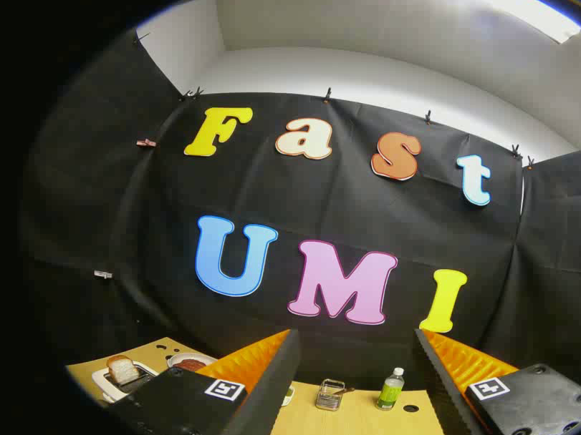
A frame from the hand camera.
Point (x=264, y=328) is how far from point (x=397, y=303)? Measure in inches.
19in

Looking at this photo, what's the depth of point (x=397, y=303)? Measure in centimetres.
69cm

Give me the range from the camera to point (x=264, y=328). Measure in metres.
0.76m

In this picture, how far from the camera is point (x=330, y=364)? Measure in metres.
0.68m

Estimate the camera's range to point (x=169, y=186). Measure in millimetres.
986mm

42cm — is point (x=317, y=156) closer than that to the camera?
no

